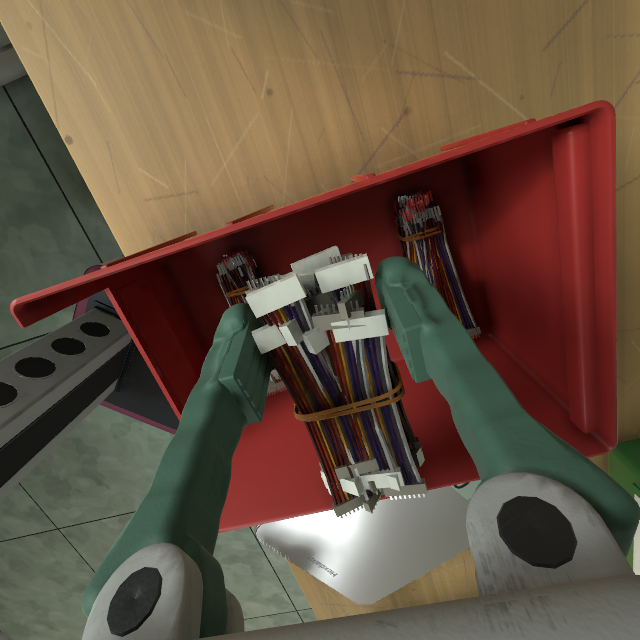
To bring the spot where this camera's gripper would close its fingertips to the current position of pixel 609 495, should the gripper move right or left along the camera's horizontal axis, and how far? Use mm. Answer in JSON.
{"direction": "right", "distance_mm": 41}

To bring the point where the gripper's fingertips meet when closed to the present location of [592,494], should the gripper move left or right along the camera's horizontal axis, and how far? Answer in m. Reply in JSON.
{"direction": "right", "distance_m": 0.040}

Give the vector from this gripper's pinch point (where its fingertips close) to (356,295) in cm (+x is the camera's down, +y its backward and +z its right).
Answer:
(-0.7, 1.7, 1.1)

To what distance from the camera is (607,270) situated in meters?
0.130

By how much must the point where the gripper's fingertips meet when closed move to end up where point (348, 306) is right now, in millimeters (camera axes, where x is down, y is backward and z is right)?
(-3, 21, 8)

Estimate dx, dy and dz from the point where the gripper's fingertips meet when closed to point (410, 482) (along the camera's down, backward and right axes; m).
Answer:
(0.070, -0.009, 0.037)

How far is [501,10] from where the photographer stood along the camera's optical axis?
0.199 m

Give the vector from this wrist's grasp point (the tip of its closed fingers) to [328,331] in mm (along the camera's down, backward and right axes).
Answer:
(6, 15, 2)

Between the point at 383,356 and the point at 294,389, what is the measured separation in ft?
0.116

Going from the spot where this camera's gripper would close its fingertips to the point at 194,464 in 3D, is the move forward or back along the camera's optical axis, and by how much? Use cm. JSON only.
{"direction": "back", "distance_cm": 5.3}

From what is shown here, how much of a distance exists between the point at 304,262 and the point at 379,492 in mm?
106

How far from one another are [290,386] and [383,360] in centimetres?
3.6

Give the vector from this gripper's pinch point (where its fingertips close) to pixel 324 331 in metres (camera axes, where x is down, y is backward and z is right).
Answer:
(0.006, 0.015, 0.000)

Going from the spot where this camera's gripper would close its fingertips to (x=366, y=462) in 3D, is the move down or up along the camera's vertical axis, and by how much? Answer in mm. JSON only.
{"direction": "down", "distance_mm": 60}

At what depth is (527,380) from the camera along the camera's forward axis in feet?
0.711

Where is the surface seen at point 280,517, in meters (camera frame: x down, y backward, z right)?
(0.105, -0.184, -0.021)

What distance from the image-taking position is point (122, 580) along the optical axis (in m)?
0.061

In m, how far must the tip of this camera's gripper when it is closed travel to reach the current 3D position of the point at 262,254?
0.133

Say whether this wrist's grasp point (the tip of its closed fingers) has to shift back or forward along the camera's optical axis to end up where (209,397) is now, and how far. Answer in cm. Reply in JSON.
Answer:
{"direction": "back", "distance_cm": 3.5}

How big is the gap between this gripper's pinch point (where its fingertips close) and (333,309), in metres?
0.019
